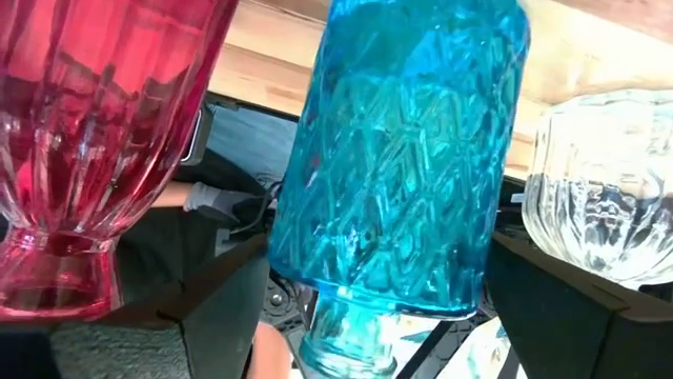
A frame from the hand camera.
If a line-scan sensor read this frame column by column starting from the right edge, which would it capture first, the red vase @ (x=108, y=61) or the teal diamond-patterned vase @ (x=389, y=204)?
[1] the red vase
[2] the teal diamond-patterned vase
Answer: 2
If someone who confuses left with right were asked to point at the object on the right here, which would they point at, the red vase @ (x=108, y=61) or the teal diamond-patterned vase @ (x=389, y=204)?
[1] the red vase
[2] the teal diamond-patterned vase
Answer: 1
